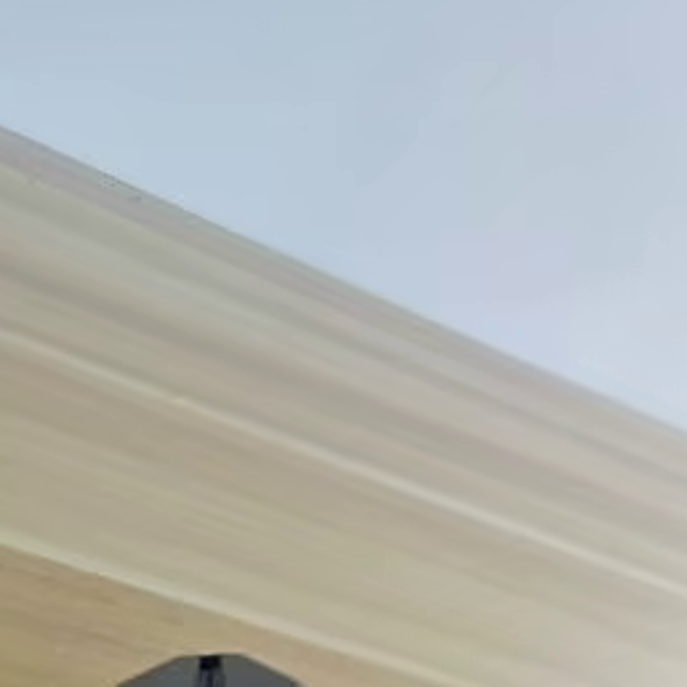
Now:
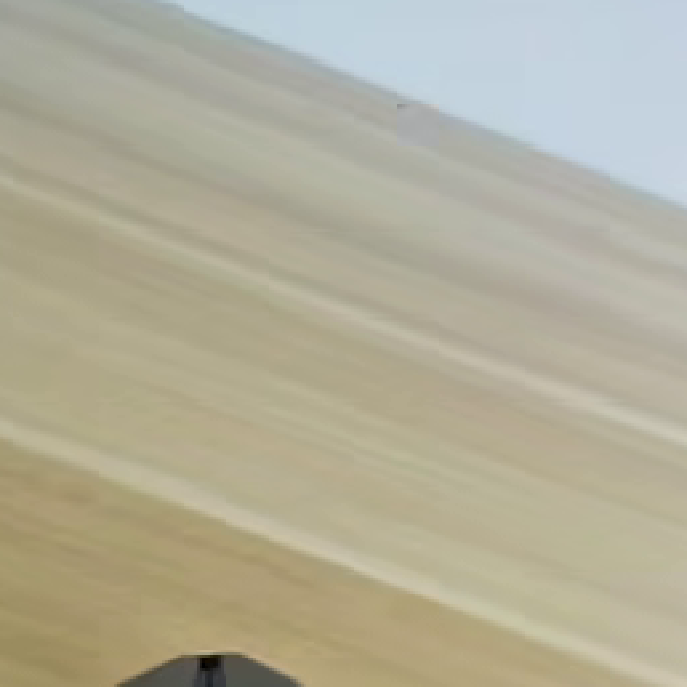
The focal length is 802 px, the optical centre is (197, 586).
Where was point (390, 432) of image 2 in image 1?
[129, 507]
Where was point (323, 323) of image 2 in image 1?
[65, 415]
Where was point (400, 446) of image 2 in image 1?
[139, 518]
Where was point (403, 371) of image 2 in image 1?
[137, 455]
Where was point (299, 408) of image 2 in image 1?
[49, 490]
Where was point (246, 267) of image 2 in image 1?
out of view
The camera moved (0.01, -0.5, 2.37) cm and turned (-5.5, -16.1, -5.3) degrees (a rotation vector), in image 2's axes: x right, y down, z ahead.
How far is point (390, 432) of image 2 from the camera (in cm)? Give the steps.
In image 1: (129, 507)
Lens distortion: small
With the camera's turn undone = (129, 507) rotated by (5.5, 16.1, 5.3) degrees = (369, 430)
Disparity in x = 369 - 390 = -21 px
Pixels from centre = 369 - 197 = 172 px
Depth = (focal length * move right - pixels from centre * move ahead) / disparity = (802 * 0.01 - 172 * 2.37) / (-21) = (8.02 - 407.64) / (-21) = -399.62 / (-21) = 19.0 cm
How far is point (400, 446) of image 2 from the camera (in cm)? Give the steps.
In image 1: (139, 518)
Lens distortion: small
With the camera's turn undone = (139, 518) rotated by (5.5, 16.1, 5.3) degrees = (378, 442)
Disparity in x = 378 - 400 = -22 px
Pixels from centre = 378 - 197 = 181 px
Depth = (focal length * move right - pixels from centre * move ahead) / disparity = (802 * 0.01 - 181 * 2.37) / (-22) = (8.02 - 428.97) / (-22) = -420.95 / (-22) = 19.1 cm
